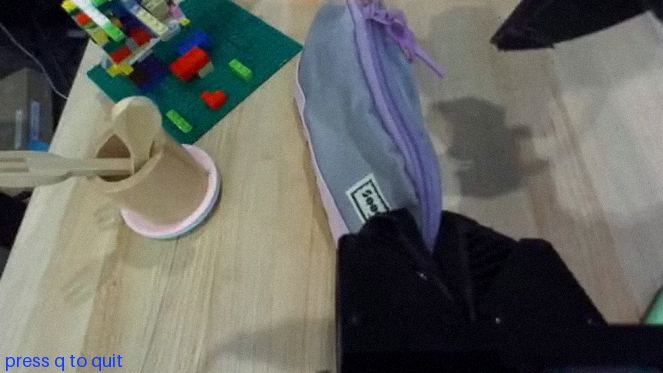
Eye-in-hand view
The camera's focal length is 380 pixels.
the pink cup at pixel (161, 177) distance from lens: 245 mm
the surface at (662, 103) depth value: 286 mm
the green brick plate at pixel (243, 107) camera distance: 340 mm
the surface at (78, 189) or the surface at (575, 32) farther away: the surface at (78, 189)
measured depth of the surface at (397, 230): 159 mm
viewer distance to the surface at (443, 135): 300 mm
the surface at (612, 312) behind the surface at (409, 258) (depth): 88 mm
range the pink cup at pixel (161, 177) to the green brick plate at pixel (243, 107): 121 mm
